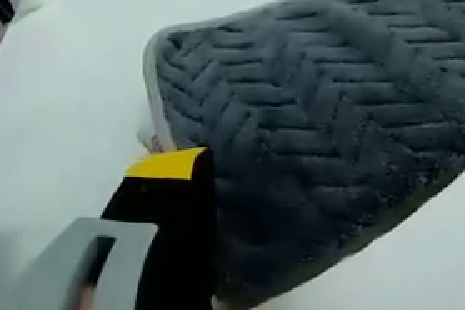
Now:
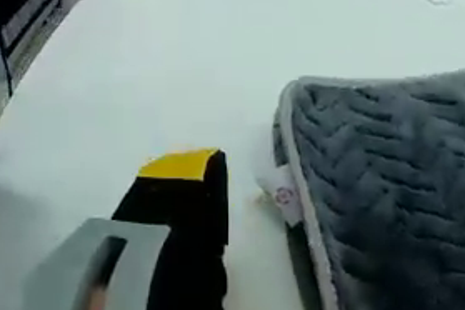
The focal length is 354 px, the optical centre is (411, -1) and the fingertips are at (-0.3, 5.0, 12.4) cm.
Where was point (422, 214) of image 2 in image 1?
[284, 130]
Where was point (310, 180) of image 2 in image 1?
[174, 122]
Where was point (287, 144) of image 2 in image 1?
[153, 94]
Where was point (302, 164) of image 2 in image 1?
[165, 108]
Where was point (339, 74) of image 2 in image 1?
[205, 18]
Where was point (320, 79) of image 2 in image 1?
[184, 26]
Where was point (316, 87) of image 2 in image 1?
[180, 34]
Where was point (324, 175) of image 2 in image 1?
[191, 115]
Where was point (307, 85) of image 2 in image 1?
[170, 35]
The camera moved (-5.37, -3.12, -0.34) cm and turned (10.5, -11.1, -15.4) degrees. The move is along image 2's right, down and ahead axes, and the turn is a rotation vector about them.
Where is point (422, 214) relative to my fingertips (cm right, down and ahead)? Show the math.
In image 1: (284, 130)
Lens distortion: too large to triangulate
Estimated depth ~ 15.1 cm
Right of the camera ~ 0.5 cm
Down from the camera ~ 10.5 cm
Offset = (right, down, depth) - fingertips = (0.5, 10.5, 15.1) - (-0.3, 5.0, 12.4) = (0.8, 5.5, 2.7) cm
Would closing now pinch that exact spot? no
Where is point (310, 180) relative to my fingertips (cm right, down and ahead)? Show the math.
In image 1: (174, 122)
Lens distortion: too large to triangulate
Estimated depth ~ 14.9 cm
Right of the camera ~ -4.8 cm
Down from the camera ~ 8.7 cm
Offset = (right, down, depth) - fingertips = (-4.8, 8.7, 14.9) - (-0.3, 5.0, 12.4) = (-4.5, 3.7, 2.5) cm
Would closing now pinch that exact spot? no
